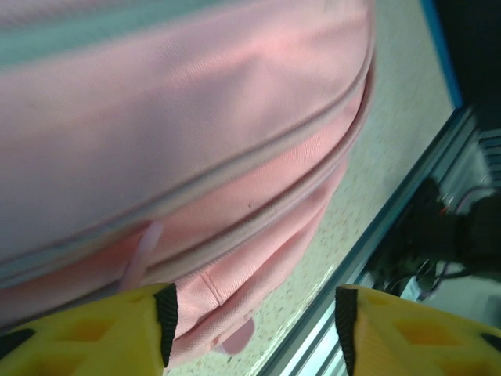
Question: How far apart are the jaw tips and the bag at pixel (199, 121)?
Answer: 64 mm

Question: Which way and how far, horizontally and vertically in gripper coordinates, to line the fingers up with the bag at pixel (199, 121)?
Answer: left 21 mm and up 44 mm

